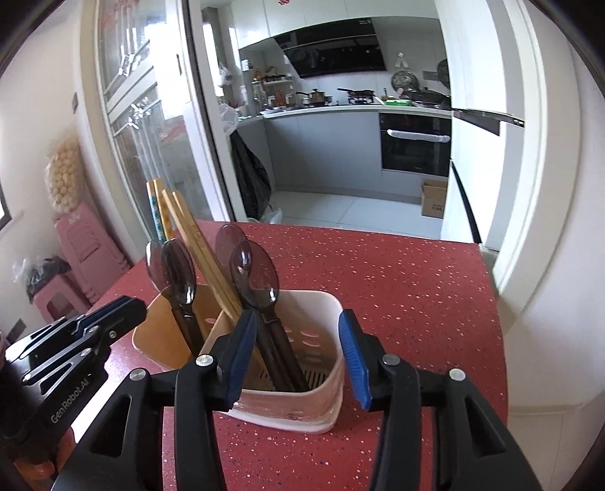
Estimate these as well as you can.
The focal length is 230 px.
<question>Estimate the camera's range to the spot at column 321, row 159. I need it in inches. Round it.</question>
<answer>71 in</answer>
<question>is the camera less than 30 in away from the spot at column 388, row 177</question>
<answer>no</answer>
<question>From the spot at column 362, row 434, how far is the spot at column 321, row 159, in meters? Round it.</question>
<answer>1.92 m</answer>
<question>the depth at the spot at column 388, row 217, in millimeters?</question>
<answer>1554 mm</answer>
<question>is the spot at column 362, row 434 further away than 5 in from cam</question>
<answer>yes</answer>
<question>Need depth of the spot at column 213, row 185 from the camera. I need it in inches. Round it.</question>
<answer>21 in</answer>
